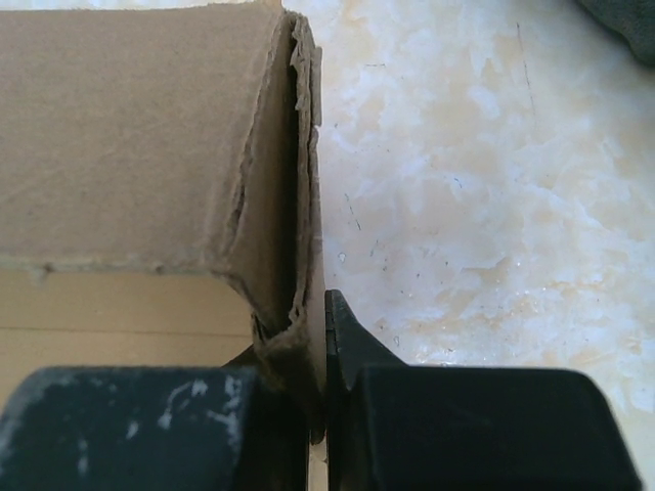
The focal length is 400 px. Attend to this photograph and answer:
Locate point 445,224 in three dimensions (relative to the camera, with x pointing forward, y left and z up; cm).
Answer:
(23.5, -6.9, 1.4)

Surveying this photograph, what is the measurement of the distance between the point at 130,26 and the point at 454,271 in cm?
19.7

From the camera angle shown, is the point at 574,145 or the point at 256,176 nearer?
the point at 256,176

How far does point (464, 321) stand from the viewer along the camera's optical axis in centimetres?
22.4

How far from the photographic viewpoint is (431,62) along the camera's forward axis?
10.11 inches

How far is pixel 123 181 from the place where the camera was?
5.6 cm

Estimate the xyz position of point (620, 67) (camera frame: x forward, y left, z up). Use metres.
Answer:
(0.249, -0.184, 0.114)

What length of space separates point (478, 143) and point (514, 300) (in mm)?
96

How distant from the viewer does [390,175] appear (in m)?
0.243

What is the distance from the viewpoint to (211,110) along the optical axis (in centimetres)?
6.4

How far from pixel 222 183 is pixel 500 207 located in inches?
8.47

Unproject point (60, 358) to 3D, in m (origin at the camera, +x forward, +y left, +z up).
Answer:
(0.208, 0.140, -0.058)

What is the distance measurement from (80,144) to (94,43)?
27mm

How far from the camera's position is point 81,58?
7.1 centimetres

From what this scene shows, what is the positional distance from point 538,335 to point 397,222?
0.100 metres

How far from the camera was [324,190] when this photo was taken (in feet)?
0.798

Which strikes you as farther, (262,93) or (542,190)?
(542,190)

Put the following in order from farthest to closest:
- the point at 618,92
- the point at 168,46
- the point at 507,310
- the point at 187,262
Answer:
the point at 618,92 > the point at 507,310 > the point at 168,46 > the point at 187,262

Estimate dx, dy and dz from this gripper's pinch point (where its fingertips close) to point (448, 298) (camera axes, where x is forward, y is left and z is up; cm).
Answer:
(7.8, -7.2, -0.8)

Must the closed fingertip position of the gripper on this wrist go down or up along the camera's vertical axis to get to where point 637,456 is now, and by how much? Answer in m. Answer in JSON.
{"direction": "down", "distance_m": 0.088}

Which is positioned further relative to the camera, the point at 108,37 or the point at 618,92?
the point at 618,92

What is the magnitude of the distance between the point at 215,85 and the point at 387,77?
0.215 metres

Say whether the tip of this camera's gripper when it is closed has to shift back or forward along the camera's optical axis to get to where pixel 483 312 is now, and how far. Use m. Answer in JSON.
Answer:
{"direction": "forward", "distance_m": 0.075}

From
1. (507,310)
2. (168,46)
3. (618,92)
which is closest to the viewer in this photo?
(168,46)

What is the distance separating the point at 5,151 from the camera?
0.197ft

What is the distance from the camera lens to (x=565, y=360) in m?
0.217

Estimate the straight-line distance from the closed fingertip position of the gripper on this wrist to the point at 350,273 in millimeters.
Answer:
85
